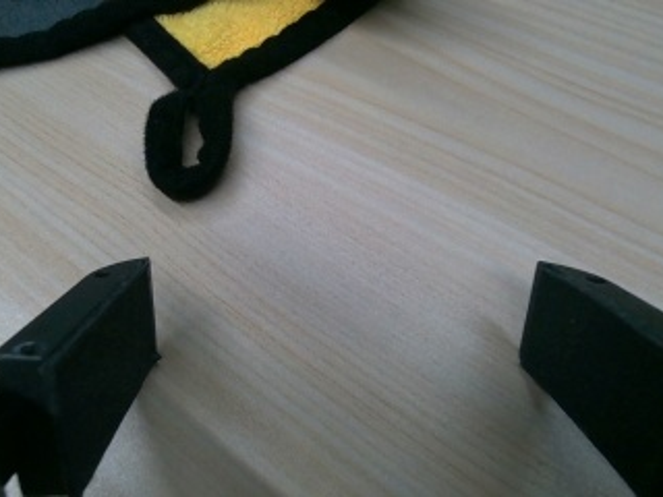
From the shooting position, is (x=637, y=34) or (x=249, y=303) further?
(x=637, y=34)

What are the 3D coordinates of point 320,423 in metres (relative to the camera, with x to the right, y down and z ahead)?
(-0.003, 0.036, 0.093)

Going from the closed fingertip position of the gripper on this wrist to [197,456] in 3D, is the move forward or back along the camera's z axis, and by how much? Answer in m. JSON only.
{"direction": "back", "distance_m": 0.025}

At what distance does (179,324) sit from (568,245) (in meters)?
0.10

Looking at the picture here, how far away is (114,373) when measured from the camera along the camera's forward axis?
0.07m

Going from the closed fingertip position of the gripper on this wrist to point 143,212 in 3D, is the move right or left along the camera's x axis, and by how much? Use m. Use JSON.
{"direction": "left", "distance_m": 0.049}

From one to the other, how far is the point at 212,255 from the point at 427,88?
87 mm

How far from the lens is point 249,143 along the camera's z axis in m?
0.13

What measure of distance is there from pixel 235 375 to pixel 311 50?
4.32 inches

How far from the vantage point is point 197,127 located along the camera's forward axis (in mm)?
131

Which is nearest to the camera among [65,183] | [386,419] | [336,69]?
[386,419]

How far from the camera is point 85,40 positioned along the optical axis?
0.474 feet

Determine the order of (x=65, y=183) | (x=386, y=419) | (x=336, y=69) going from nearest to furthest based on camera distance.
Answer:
(x=386, y=419), (x=65, y=183), (x=336, y=69)

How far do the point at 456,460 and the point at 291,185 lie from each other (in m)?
0.08

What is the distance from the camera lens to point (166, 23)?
15.2 centimetres

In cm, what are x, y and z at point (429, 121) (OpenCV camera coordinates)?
(2.9, -3.8, 13.9)

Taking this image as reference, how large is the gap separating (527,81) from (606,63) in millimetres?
30

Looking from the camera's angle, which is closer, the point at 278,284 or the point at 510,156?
the point at 278,284

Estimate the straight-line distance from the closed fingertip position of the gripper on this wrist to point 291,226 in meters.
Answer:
0.02

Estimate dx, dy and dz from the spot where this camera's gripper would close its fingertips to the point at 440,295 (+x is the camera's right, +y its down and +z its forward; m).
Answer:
(0.027, 0.005, -0.002)

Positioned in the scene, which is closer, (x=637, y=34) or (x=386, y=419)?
(x=386, y=419)

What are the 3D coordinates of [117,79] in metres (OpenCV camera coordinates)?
(-0.069, -0.054, 0.139)

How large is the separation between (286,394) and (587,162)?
107mm

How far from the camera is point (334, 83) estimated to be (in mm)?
144

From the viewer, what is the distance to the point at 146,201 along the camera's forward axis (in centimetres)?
11.7

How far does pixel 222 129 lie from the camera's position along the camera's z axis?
12.8cm

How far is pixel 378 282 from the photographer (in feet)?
0.36
